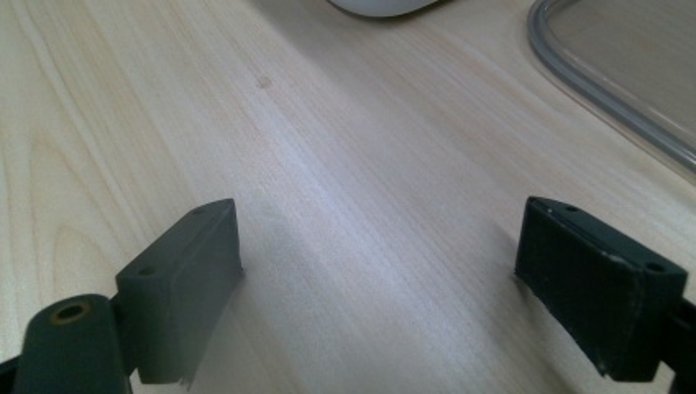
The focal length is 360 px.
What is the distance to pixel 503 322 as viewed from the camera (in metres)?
0.094

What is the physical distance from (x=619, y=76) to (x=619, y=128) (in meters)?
0.027

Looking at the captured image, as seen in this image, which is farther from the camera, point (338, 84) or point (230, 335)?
point (338, 84)

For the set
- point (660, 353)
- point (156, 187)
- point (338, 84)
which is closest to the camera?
point (660, 353)

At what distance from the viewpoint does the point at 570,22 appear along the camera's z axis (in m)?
0.151

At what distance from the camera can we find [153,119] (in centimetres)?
13.1

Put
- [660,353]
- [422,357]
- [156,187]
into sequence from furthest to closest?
[156,187]
[422,357]
[660,353]

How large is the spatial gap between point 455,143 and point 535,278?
0.181 feet

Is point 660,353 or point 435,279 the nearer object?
point 660,353

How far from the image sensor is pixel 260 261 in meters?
0.104

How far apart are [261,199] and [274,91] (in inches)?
1.86

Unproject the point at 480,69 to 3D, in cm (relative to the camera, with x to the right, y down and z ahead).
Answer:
(5.2, -5.0, 14.0)

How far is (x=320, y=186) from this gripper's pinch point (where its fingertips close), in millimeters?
20

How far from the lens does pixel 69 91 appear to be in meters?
0.140

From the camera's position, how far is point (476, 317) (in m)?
0.095

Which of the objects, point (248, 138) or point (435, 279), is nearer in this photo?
point (435, 279)

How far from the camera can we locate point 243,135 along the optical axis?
0.415 feet

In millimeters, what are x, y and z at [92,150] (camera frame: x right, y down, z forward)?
(-90, -16, 125)

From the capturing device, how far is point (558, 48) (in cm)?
14.3

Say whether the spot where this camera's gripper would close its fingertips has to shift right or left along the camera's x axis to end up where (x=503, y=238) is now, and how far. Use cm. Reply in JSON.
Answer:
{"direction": "right", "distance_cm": 3.7}

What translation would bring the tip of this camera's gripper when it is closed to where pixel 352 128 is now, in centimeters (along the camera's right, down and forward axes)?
(-0.7, -3.1, 1.5)

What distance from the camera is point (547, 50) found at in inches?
5.62

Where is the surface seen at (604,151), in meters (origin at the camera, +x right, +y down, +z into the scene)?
(0.087, -0.015, 0.120)

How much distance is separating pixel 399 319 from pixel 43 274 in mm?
103

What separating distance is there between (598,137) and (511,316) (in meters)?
0.073

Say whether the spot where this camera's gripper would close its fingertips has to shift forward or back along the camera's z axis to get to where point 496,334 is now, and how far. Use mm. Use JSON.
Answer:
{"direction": "back", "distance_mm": 19}
